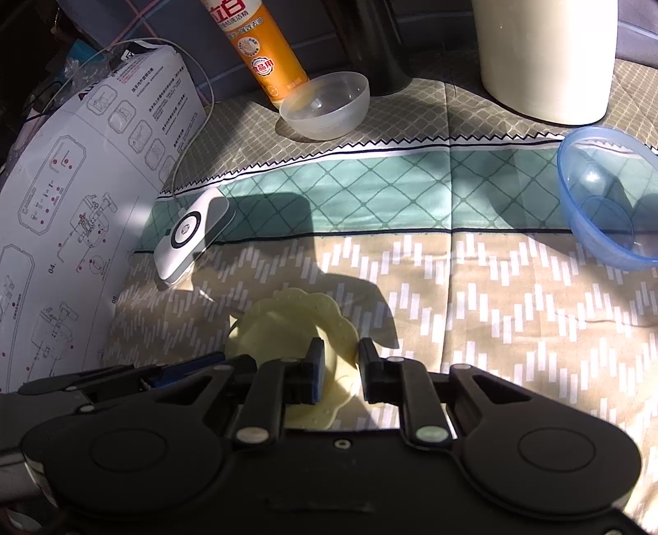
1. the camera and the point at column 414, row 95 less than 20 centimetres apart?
no
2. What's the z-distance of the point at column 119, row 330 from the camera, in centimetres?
The depth is 27.3 centimetres.
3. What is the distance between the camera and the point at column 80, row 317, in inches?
Depth: 10.1 inches.
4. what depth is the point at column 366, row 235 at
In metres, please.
Roughly 0.215 metres from the viewpoint.
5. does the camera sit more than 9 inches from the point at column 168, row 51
yes
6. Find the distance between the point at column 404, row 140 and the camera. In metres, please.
Close to 0.247 metres.
